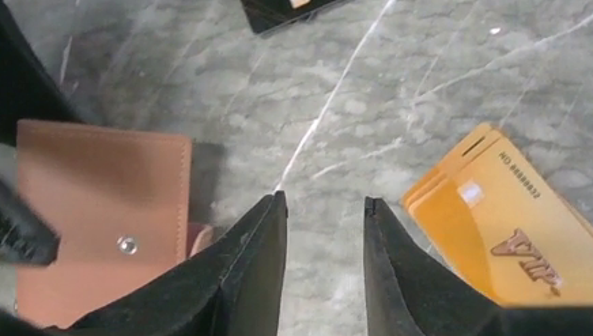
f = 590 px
- How far is the spot at pixel (452,242) beyond the spot at pixel (27,221) as seen from the camera, in cm? Tell me briefly.
- Looks like 4.6 cm.
- Estimate the camera's range to the holder located at (105,206). (Unit: cm) Tell me briefly.
- Around 27.6 cm.
- Looking at this photo, what's the depth of the spot at pixel (119,0), in cm? Tell me briefly.
- About 30.5 cm from the camera.
